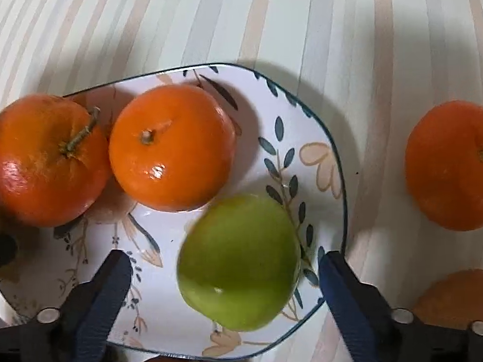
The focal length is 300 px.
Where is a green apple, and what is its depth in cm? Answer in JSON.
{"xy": [238, 261], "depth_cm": 11.7}
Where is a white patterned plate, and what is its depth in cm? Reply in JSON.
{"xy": [286, 158], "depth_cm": 15.1}
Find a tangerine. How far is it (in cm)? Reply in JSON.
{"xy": [459, 155], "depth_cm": 10.0}
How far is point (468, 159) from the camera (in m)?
0.098
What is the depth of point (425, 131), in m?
0.116
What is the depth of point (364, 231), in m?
0.151
